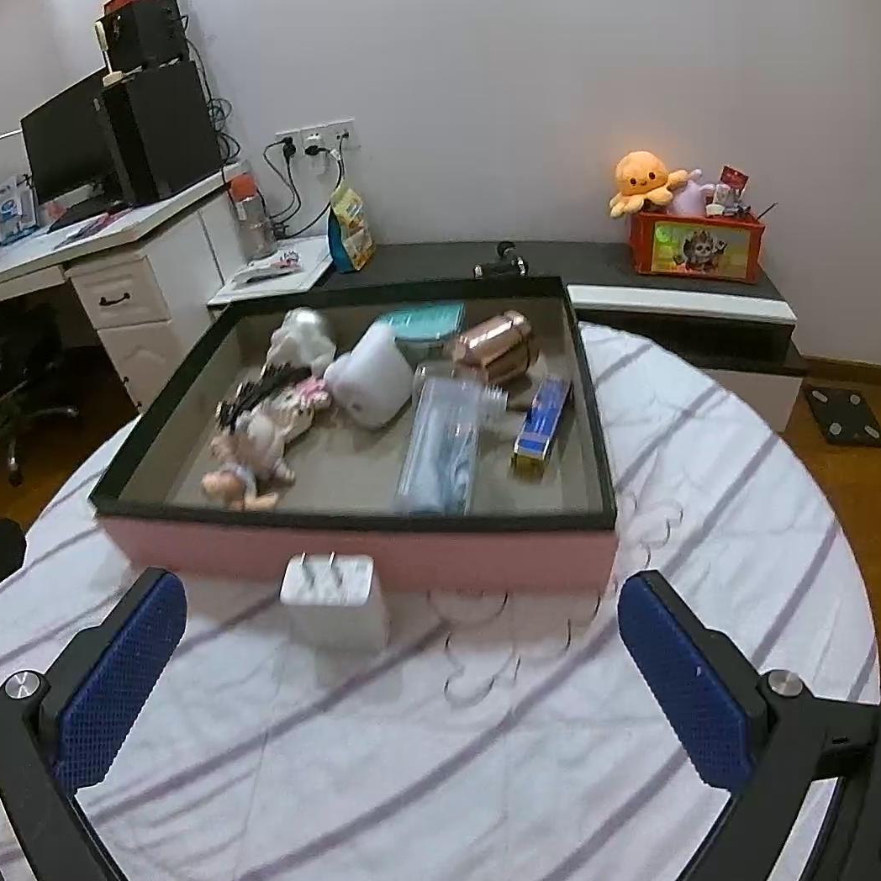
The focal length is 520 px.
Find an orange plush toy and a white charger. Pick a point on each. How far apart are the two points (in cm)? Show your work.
Orange plush toy: at (644, 180), depth ≈ 100.0 cm
White charger: at (331, 597), depth ≈ 20.8 cm
Gap across the image ≈ 87.8 cm
Depth gap = 100.0 - 20.8 = 79.2 cm
Distance = √(gap across the image² + depth gap²) = √(87.8² + 79.2²) = 118.2 cm
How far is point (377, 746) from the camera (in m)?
0.193
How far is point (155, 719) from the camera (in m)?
0.209
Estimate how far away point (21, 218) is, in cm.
163.9
